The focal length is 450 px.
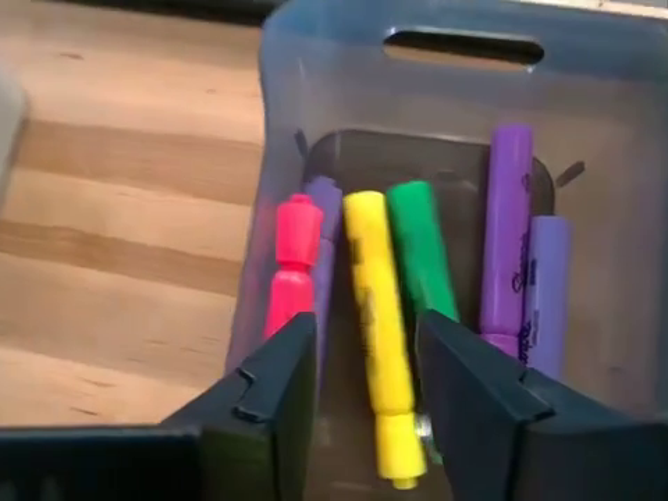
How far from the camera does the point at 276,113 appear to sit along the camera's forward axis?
167mm

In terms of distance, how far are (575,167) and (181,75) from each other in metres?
0.200

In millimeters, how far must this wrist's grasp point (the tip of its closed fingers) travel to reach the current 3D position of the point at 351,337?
92

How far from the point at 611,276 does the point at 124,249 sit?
0.227 m

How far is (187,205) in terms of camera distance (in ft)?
0.723

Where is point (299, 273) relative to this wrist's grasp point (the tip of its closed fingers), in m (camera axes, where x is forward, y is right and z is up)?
(0.079, -0.024, 0.009)

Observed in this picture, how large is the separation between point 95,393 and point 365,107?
7.13 inches

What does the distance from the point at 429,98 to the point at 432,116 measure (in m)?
0.012

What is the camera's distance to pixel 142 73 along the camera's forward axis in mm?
235

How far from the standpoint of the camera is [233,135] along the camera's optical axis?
227 mm

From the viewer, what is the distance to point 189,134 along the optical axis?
22.8 centimetres

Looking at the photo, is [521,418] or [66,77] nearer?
[521,418]

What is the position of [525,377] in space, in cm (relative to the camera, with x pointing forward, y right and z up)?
(7.0, 3.0, -2.0)

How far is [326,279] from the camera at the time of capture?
0.193 meters

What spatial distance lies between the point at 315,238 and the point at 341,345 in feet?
0.160

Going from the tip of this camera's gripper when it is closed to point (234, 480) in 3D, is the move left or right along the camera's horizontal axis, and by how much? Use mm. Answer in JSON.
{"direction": "left", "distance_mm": 19}

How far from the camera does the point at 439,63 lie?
174 millimetres

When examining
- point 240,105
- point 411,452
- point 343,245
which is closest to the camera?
point 411,452

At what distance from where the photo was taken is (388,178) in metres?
0.217

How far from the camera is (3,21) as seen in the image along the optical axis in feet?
0.801

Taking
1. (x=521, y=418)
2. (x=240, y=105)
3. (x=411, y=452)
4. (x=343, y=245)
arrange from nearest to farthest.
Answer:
(x=521, y=418) < (x=411, y=452) < (x=343, y=245) < (x=240, y=105)

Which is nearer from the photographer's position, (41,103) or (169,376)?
(169,376)

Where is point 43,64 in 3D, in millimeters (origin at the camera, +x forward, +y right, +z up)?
(238, -156, 100)

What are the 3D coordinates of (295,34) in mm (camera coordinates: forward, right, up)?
(151, -13, 73)

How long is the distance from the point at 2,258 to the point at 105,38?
0.417ft

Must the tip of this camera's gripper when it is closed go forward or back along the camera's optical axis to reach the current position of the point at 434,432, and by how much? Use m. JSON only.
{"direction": "back", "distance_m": 0.017}

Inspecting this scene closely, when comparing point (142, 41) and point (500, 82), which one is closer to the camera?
point (500, 82)
